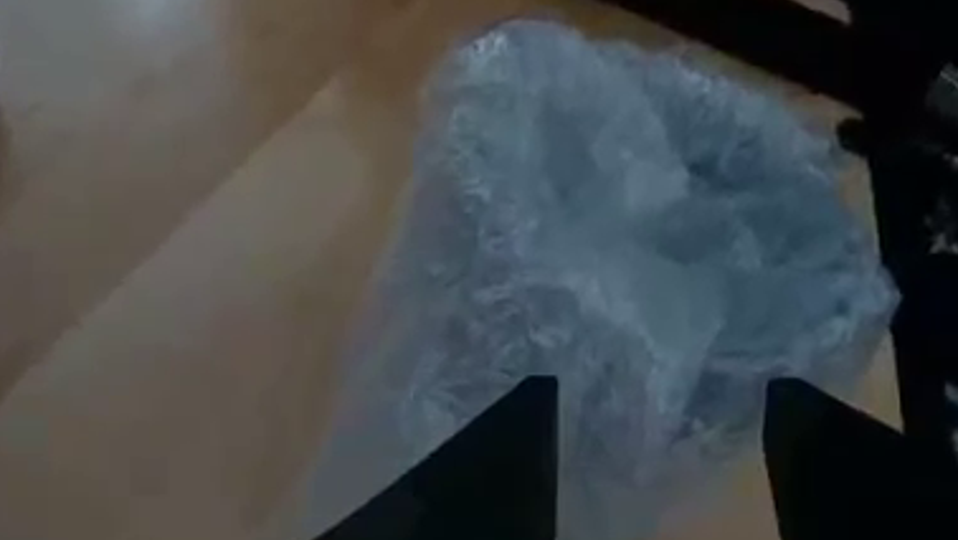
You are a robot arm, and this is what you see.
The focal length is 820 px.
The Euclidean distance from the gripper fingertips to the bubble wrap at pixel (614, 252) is 5.4 centimeters.
